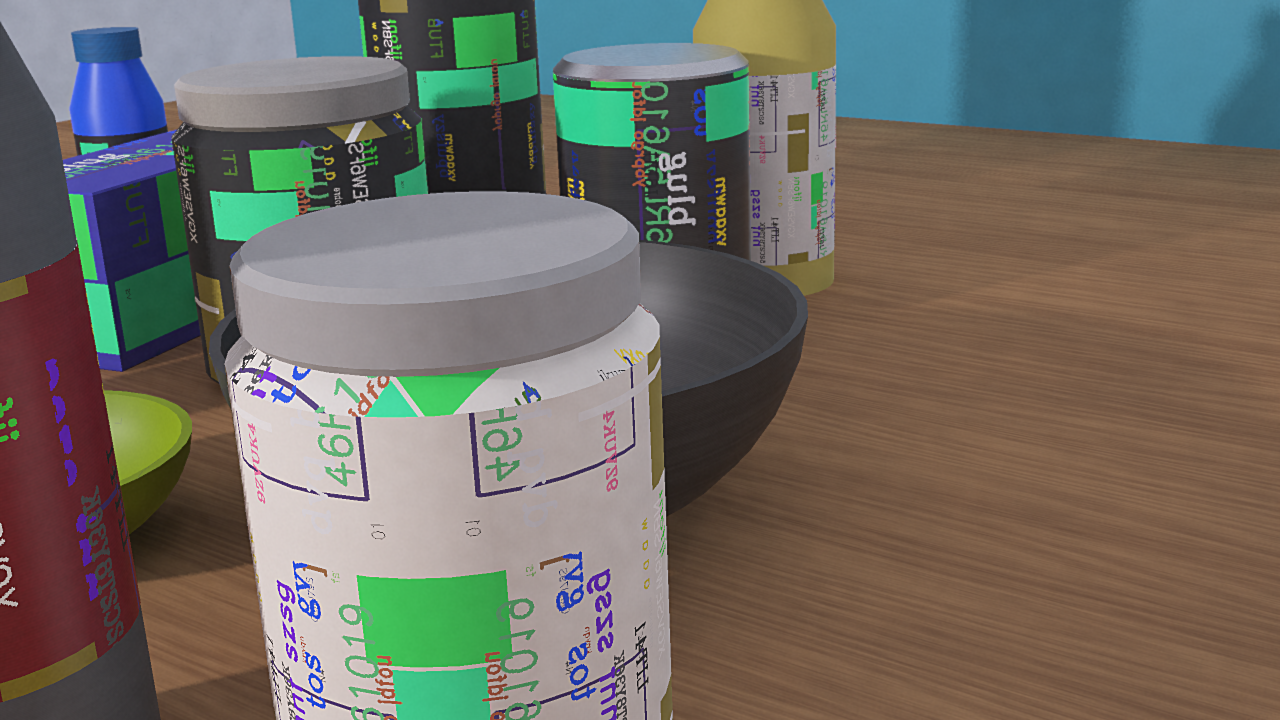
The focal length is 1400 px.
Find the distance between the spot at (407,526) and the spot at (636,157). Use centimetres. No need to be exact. 29 centimetres
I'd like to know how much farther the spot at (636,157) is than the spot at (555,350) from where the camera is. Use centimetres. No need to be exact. 27 centimetres
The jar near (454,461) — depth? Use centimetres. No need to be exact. 23 centimetres
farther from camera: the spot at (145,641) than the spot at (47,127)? yes
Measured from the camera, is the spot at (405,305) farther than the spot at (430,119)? no
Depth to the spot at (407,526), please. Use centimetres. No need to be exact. 23 centimetres
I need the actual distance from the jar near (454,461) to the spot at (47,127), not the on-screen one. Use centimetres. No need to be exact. 9 centimetres
